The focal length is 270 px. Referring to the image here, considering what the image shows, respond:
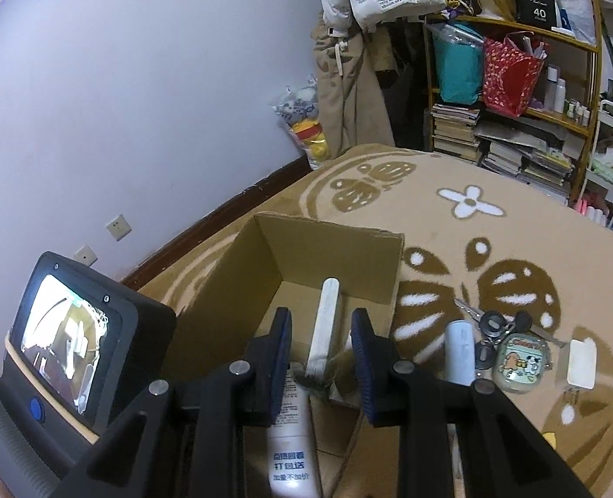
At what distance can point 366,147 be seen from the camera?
1.934 ft

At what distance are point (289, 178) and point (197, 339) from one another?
1208 mm

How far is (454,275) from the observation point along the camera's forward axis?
0.273 meters

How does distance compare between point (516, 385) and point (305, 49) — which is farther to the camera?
point (305, 49)

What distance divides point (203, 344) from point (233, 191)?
107.0cm

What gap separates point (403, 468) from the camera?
0.142 ft

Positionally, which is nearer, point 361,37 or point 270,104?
point 361,37

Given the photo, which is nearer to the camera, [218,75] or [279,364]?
[279,364]

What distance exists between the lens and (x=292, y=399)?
8.31 inches

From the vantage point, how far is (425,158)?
18.82 inches

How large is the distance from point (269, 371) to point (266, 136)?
4.008 feet

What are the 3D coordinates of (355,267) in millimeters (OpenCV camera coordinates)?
(45, 17, 247)

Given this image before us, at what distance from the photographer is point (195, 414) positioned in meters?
0.066

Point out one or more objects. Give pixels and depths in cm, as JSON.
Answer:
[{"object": "dark blurred key", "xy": [317, 377], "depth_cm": 19.4}, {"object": "cluttered shelf", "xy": [519, 101], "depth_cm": 56.7}, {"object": "box", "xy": [330, 241], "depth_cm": 23.5}, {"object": "green cartoon case", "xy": [524, 364], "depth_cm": 16.7}, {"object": "white cylinder", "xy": [461, 353], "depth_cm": 19.9}, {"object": "remote", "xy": [324, 328], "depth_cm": 21.8}]

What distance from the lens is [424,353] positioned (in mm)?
229

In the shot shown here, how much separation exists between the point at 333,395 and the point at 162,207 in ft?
3.437

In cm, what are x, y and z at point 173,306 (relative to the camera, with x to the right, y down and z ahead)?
(-19.2, 8.2, 35.3)

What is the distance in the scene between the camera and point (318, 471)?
0.168m
